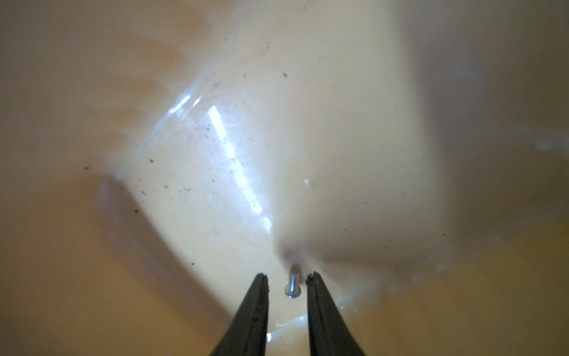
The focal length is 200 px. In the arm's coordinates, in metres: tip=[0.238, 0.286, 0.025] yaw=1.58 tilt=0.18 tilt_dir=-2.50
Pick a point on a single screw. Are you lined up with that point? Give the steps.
Single screw: at (292, 282)
Spot straight below the gripper: (288, 261)
Offset right in the picture ≈ 0.003 m
Offset up in the picture ≈ -0.011 m
Picture right, in the arm's axes = (cos(yaw), sin(yaw)) = (cos(1.58), sin(1.58)) = (-0.009, 1.000)
Picture up, in the arm's axes = (-sin(yaw), cos(yaw)) = (-1.000, -0.009)
Move = offset right * picture right + offset up * picture up = 0.003 * (-0.009, 1.000) + (-0.011) * (-1.000, -0.009) = (0.011, 0.003) m
New position = tip + move = (0.238, 0.286) + (0.011, 0.003) = (0.249, 0.289) m
Length of the move = sqrt(0.011^2 + 0.003^2) = 0.011 m
Lined up (within 0.02 m)? 0.011 < 0.02, so yes
